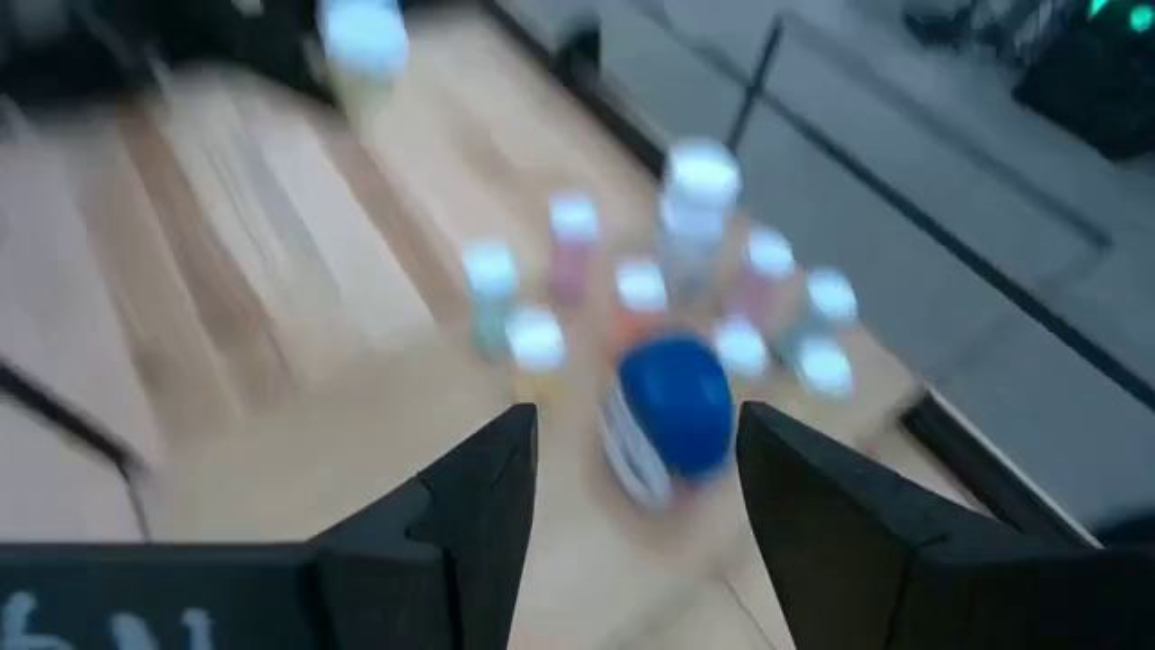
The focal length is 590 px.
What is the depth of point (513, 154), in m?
0.514
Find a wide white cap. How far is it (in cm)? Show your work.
Pixel: (531, 325)
Edge pixels: (535, 307), (535, 371)
Apparent size = 371 − 307 = 64 px
Physical size ≈ 3.2 cm
Distance = focal length × physical size / apparent size = 590 × 3.2 / 64 = 29.5 cm
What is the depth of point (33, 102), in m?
0.472
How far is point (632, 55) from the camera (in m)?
2.188
